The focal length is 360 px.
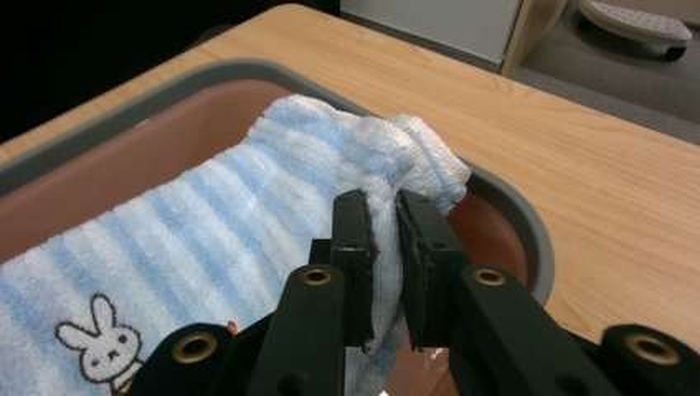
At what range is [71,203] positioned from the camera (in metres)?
0.170

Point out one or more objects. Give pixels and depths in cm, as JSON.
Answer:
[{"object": "towel", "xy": [388, 177], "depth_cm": 12.4}]

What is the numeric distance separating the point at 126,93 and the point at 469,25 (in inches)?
47.38

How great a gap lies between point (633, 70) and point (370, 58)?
1.423m

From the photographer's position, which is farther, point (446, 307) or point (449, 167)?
point (449, 167)

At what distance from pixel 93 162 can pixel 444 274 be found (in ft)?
0.563

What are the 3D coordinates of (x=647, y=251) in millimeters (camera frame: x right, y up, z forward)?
(176, -31, 209)

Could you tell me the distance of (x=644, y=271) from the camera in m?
0.201

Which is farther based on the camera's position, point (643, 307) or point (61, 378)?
point (643, 307)

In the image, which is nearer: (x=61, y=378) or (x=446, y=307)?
(x=446, y=307)

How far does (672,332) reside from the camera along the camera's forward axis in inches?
7.11

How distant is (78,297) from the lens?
0.114 meters

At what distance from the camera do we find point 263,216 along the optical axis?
0.148 metres

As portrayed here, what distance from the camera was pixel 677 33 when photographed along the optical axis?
4.131ft

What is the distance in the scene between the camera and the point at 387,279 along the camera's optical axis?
95mm

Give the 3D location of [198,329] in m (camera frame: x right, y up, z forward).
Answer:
(-0.026, -0.023, 0.062)

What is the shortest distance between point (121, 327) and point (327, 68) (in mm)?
288

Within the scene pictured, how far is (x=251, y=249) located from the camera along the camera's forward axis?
13.8 cm
